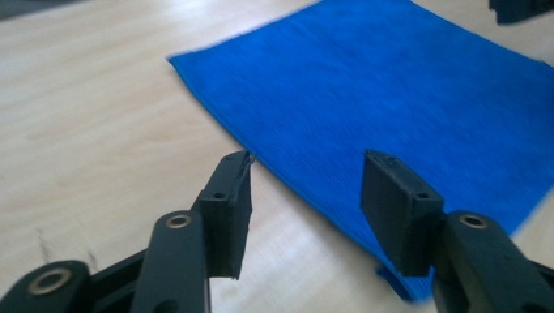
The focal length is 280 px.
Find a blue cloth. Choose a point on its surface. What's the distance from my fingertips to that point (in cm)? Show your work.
Where the fingertips would meet: pixel (301, 175), depth ≈ 11.4 cm
Blue cloth: pixel (361, 74), depth ≈ 26.6 cm
Forward = object depth - fingertip depth = 26.6 - 11.4 = 15.2 cm
Right of the fingertips ≈ 6.9 cm
Down from the fingertips ≈ -8.4 cm
Straight-line distance = √(forward² + right² + down²) = √(15.2² + 6.9² + (-8.4)²) = 18.7 cm
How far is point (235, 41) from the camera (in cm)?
28.9
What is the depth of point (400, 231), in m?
0.076
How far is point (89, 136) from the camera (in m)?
0.212
